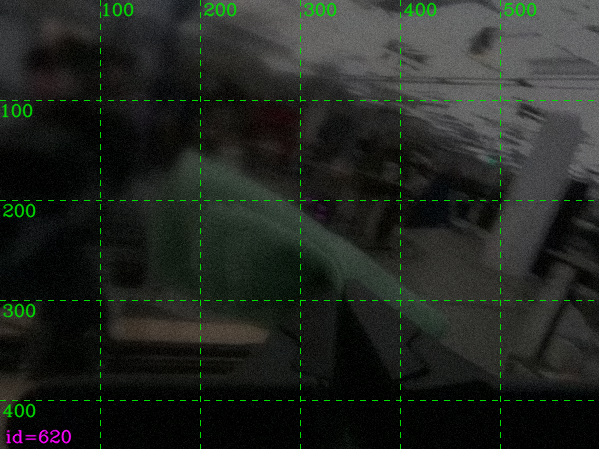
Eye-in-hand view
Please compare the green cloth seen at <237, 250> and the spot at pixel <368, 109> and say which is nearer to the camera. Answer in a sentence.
Of the green cloth seen at <237, 250> and the spot at pixel <368, 109>, the lower depth value goes to the green cloth seen at <237, 250>.

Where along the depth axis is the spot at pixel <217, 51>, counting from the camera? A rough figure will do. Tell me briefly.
The spot at pixel <217, 51> sits 5.3 m from the camera.

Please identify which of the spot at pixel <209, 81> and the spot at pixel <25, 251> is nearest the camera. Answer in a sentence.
Of the spot at pixel <25, 251> and the spot at pixel <209, 81>, the one nearer the lens is the spot at pixel <25, 251>.

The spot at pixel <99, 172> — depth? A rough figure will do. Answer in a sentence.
The spot at pixel <99, 172> lies at roughly 0.4 m from the camera.

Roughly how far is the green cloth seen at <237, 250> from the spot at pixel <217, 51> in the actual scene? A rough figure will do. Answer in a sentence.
In the real scene, the green cloth seen at <237, 250> and the spot at pixel <217, 51> are separated by 5.8 m, point to point.

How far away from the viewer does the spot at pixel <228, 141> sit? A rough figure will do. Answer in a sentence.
The camera's distance to the spot at pixel <228, 141> comes out to 5.6 m.

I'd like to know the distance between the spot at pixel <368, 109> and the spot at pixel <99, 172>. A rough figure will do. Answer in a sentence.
The direct distance between the spot at pixel <368, 109> and the spot at pixel <99, 172> works out to 5.5 m.

